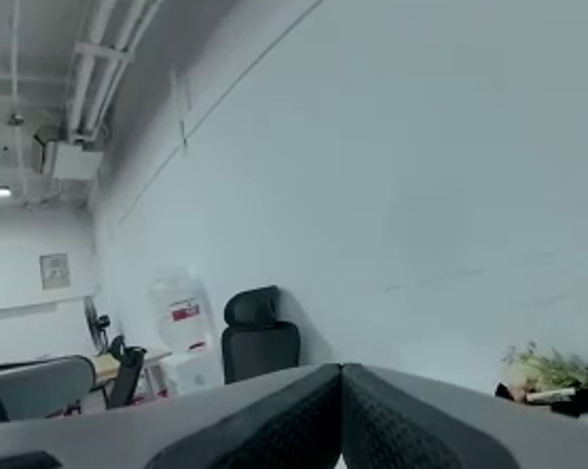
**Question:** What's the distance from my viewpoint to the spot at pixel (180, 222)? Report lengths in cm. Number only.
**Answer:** 216.3

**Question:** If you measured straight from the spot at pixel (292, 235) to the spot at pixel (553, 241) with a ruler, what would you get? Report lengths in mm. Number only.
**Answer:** 932

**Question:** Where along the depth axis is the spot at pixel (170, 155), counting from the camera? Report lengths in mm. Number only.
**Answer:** 2254

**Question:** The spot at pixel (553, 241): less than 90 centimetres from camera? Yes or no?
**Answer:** Yes

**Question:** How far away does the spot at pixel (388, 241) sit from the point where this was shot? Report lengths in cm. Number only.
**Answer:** 97.7

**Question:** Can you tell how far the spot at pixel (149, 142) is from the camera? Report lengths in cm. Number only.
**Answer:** 262.0

